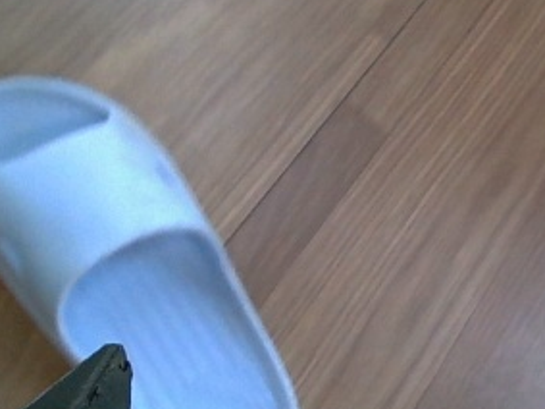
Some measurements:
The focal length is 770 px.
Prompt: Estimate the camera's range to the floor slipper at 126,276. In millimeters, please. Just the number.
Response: 402

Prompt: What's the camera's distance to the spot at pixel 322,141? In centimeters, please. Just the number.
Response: 46.4

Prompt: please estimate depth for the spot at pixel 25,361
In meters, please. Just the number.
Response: 0.391

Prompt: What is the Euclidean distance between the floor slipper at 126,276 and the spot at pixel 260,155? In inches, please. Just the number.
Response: 4.2

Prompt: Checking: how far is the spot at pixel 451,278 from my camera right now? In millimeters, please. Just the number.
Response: 450

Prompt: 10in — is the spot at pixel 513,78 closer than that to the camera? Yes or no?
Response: No

